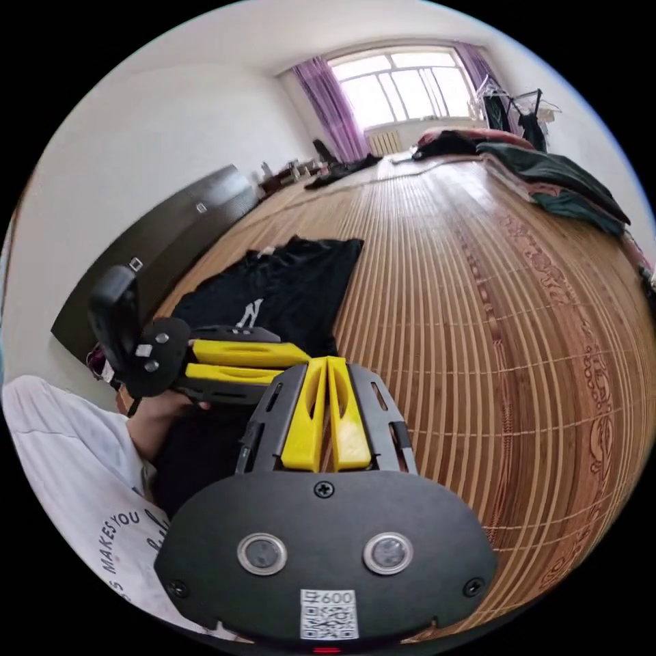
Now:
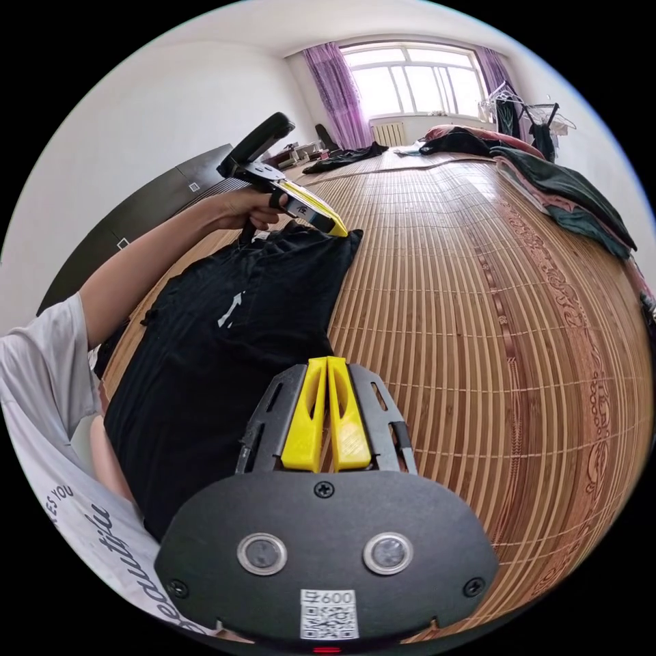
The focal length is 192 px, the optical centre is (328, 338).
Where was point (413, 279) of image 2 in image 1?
[403, 278]
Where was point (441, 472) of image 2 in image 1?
[432, 451]
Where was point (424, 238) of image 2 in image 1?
[413, 240]
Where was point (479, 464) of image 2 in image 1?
[470, 443]
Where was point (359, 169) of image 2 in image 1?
[355, 180]
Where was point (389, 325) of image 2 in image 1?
[381, 320]
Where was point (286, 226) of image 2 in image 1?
[290, 241]
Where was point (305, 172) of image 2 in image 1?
[305, 188]
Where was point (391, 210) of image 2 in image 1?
[384, 217]
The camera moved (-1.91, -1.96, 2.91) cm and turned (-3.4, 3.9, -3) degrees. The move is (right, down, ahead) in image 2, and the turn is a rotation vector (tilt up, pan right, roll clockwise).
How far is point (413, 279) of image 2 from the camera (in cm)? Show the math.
In image 1: (403, 278)
Lens distortion: too large to triangulate
Depth by eye ≈ 25.8 cm
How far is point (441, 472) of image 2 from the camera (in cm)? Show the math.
In image 1: (432, 451)
Lens distortion: too large to triangulate
Depth by eye ≈ 12.9 cm
